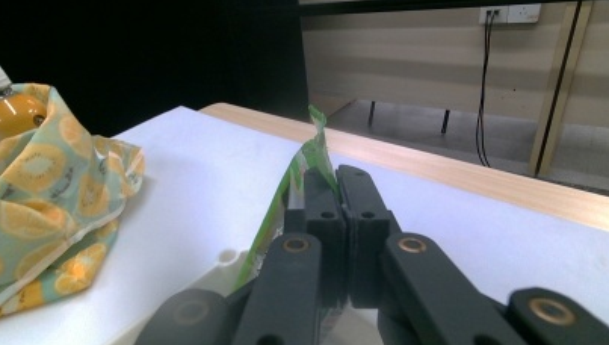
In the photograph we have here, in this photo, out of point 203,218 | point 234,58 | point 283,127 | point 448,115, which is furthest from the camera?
point 448,115

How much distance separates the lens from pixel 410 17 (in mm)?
1285

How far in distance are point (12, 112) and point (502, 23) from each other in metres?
1.296

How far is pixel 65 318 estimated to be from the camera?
0.803 feet

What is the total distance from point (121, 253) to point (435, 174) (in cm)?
31.8

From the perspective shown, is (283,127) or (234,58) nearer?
(283,127)

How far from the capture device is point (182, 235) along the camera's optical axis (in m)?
0.306

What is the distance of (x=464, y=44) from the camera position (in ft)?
3.933

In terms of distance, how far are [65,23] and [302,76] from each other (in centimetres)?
88.0

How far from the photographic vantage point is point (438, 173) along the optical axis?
0.348 metres

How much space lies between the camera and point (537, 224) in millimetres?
241

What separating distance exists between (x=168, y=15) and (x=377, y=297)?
164.4 cm

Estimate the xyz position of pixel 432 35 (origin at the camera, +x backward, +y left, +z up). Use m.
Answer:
(-1.264, -0.497, 0.530)

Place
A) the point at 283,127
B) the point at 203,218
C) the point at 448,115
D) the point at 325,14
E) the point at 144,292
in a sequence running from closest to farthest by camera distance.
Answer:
the point at 144,292, the point at 203,218, the point at 283,127, the point at 325,14, the point at 448,115

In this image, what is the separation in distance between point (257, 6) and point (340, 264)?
1434 millimetres

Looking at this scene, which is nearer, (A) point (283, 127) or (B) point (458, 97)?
(A) point (283, 127)

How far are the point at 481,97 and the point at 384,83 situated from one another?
0.431m

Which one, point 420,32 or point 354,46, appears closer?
point 420,32

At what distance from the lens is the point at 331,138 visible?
459 millimetres

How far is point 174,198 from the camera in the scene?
36.1 cm

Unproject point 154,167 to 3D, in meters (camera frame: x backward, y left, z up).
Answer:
(-0.433, 0.198, 0.007)

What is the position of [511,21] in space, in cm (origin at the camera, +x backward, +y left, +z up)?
(-105.3, -67.0, 48.7)

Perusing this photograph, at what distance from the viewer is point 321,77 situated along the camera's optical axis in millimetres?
1744
